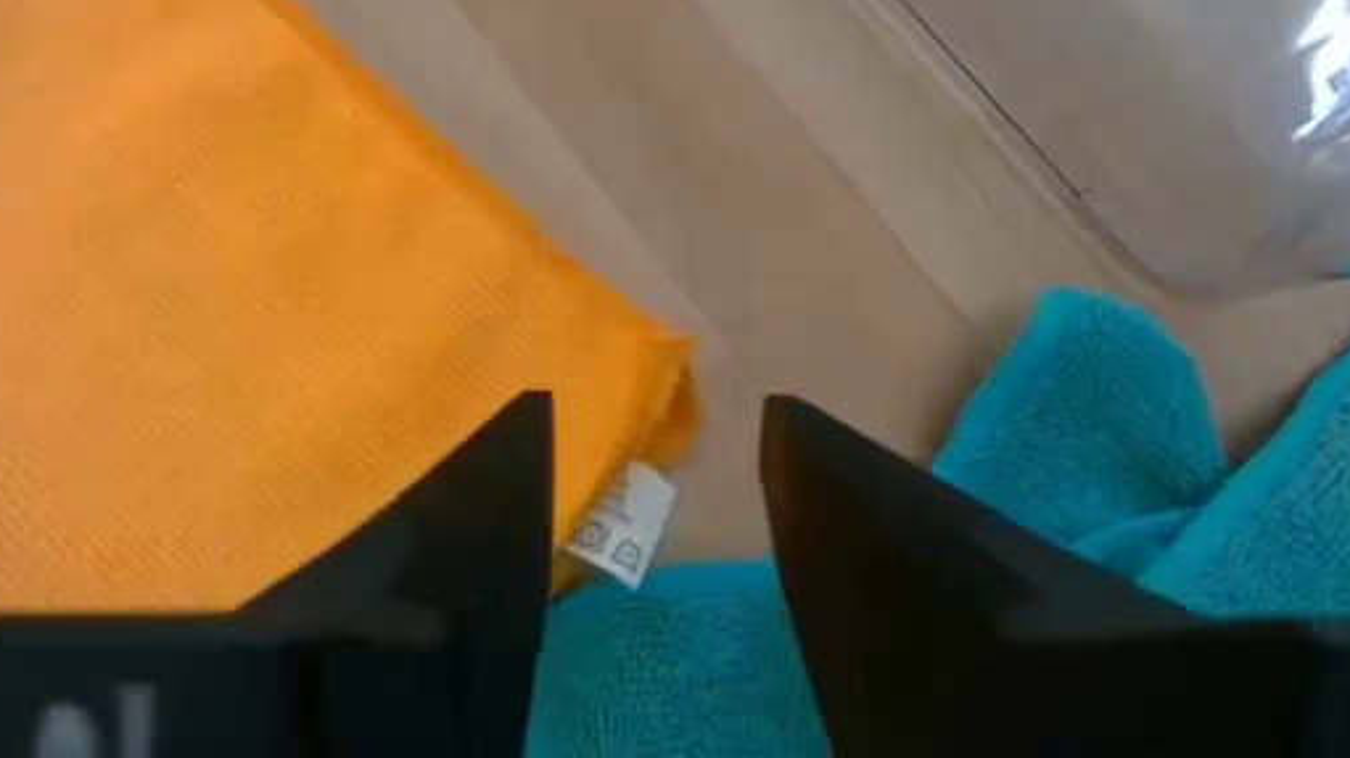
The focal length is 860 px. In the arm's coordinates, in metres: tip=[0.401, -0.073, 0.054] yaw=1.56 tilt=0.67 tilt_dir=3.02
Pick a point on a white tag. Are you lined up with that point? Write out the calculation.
White tag: at (622, 521)
Going straight down, the gripper lands at: (622, 472)
Offset right in the picture ≈ 0.000 m
Offset up in the picture ≈ -0.009 m
Picture right, in the arm's axes = (cos(yaw), sin(yaw)) = (cos(1.56), sin(1.56)) = (0.011, 1.000)
Picture up, in the arm's axes = (-sin(yaw), cos(yaw)) = (-1.000, 0.011)
Move = offset right × picture right + offset up × picture up = 0.000 × (0.011, 1.000) + (-0.009) × (-1.000, 0.011) = (0.009, 0.000) m
Goal = tip + move = (0.401, -0.073) + (0.009, 0.000) = (0.410, -0.073) m
Length of the move = √(0.009² + 0.000²) = 0.009 m
Lined up (within 0.02 m)? 0.009 < 0.02, so yes
